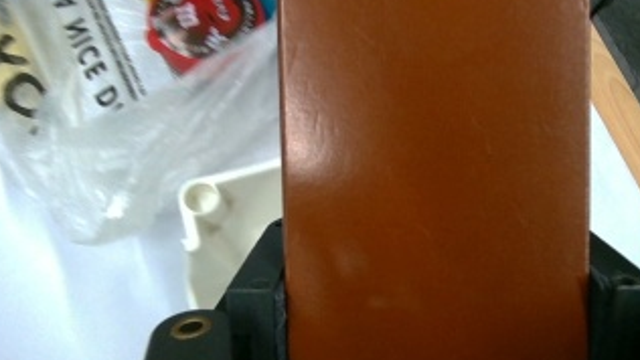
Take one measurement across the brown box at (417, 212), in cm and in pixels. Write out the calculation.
True size ≈ 4.9 cm
Edges: (284, 212), (588, 212)
Size in the image = 588 - 284 = 304 px
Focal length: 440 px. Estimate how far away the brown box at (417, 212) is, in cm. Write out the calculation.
Depth = focal length * true size / size in the image = 440 * 4.9 / 304 = 7.1 cm
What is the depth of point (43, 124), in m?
0.238
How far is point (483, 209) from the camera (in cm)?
7.2
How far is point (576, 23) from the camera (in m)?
0.069
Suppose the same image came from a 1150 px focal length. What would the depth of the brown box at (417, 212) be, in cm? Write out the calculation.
Depth = focal length * true size / size in the image = 1150 * 4.9 / 304 = 18.5 cm
